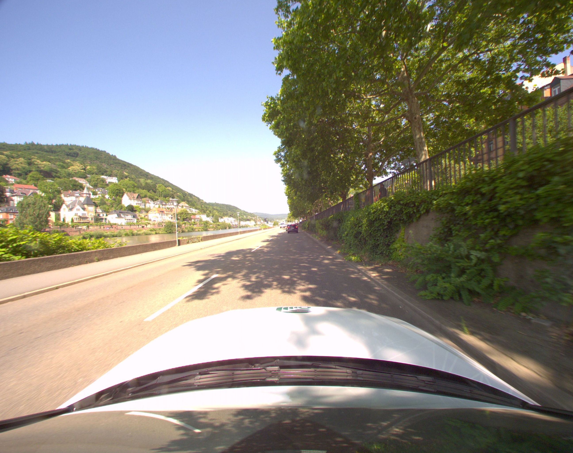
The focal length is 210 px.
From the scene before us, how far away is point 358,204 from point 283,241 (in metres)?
9.23

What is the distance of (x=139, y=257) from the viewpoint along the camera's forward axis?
1196 cm

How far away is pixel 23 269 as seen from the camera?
7846mm

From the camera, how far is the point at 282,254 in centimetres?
1091

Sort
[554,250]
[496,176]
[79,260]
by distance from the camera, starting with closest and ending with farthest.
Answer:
[554,250], [496,176], [79,260]

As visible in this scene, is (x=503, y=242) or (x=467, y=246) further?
(x=467, y=246)

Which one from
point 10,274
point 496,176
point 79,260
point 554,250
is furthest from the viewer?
point 79,260

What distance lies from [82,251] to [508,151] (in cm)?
1606

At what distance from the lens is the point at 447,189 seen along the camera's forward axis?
395 centimetres

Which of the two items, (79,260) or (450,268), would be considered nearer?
(450,268)

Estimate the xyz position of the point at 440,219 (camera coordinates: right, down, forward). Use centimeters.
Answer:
(299, -12, 427)

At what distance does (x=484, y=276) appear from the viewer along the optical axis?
3431mm

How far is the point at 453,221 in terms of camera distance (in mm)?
4114

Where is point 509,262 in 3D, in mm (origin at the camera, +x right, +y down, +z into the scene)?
(3377, 564, 3303)

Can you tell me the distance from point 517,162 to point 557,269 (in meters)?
1.38

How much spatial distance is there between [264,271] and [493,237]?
18.3 ft

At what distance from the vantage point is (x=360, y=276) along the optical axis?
6.06 m

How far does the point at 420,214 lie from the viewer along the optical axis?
18.2 feet

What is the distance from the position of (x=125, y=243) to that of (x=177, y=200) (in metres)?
5.27

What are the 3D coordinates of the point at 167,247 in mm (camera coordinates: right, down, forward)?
(-9691, 1724, 16843)

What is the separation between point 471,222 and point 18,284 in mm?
11938

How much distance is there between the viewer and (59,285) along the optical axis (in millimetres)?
6455

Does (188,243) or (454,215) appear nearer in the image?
(454,215)
